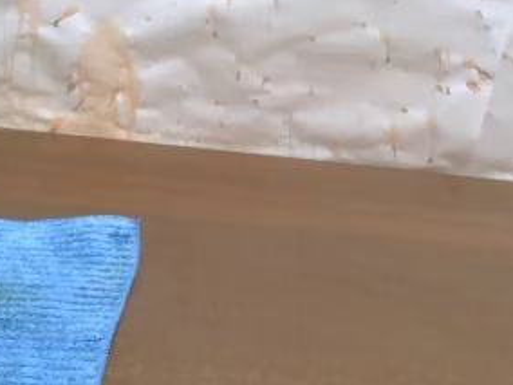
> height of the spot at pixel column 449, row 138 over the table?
36 mm
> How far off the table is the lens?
248 mm
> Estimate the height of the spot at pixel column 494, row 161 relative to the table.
16 mm
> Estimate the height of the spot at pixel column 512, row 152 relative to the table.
29 mm
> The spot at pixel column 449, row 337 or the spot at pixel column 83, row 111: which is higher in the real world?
The spot at pixel column 83, row 111
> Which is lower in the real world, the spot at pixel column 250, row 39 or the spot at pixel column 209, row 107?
The spot at pixel column 209, row 107
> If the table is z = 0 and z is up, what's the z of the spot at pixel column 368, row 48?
117 mm
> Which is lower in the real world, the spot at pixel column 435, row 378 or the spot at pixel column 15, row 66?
The spot at pixel column 435, row 378
